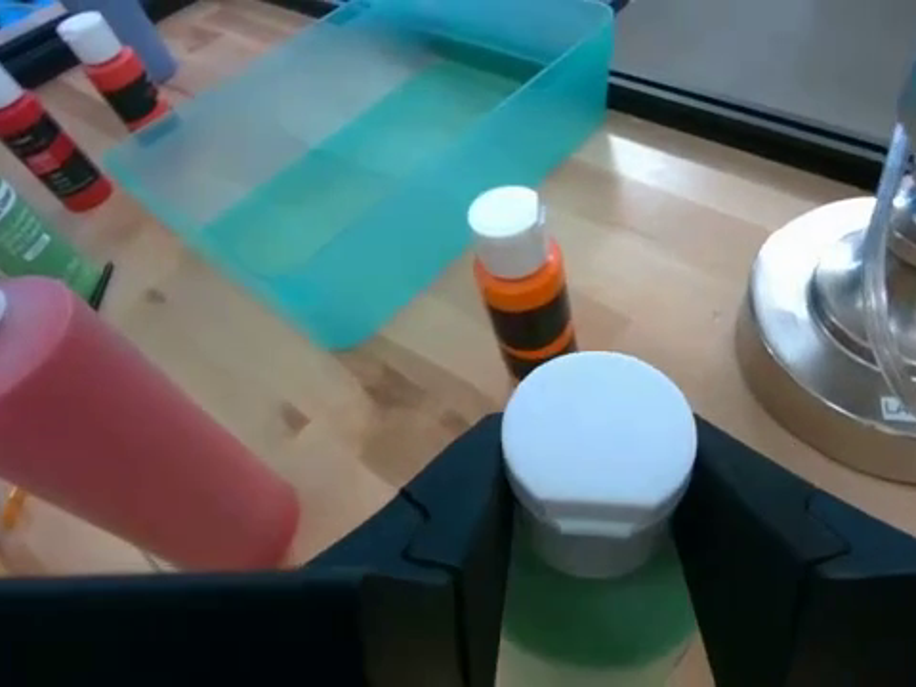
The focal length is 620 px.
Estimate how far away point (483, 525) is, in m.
0.07
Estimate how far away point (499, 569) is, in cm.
8.4
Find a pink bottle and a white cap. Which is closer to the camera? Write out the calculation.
Pink bottle: at (60, 411), depth ~ 16.1 cm
White cap: at (598, 416), depth ~ 8.8 cm
Comparison: 8.8 < 16.1
Answer: white cap
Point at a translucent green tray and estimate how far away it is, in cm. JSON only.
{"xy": [424, 102], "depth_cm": 44.1}
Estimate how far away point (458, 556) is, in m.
0.06
